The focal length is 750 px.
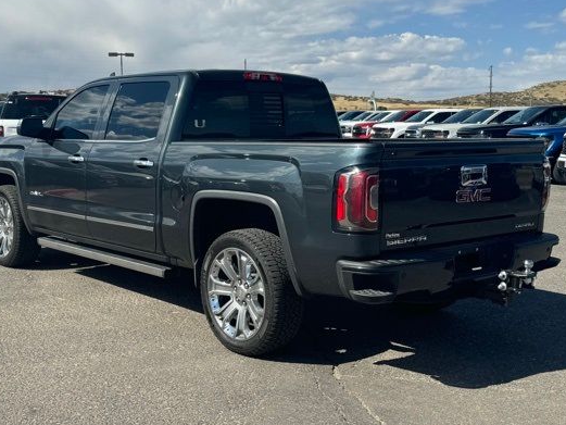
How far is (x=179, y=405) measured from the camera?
4218mm

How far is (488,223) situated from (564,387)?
112 cm

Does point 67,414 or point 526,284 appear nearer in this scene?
point 67,414

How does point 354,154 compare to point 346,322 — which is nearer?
point 354,154

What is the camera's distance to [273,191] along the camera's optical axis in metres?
4.71

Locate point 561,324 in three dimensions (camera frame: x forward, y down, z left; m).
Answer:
(5.89, 0.87, -2.16)

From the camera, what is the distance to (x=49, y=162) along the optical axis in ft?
22.5

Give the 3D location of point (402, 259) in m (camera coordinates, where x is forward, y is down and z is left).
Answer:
(4.43, 0.27, -0.70)

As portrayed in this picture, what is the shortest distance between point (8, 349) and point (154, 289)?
6.13ft

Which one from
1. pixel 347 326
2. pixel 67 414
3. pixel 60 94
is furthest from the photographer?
pixel 60 94

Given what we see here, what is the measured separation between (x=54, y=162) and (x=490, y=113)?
20.1 meters

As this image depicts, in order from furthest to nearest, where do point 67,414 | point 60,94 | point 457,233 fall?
point 60,94, point 457,233, point 67,414

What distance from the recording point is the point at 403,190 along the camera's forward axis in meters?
4.45

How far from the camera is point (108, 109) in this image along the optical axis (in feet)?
21.0

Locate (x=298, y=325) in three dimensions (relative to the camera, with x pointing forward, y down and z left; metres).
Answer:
(4.87, 0.73, -0.10)

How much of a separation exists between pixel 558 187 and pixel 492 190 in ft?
40.6

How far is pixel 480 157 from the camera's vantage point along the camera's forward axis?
4936mm

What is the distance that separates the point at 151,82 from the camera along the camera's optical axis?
19.7 feet

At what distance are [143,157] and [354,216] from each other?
210cm

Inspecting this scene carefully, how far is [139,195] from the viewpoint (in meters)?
5.79

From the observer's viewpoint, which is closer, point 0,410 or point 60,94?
point 0,410

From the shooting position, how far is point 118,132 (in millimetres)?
6203

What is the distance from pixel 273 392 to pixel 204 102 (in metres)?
2.44
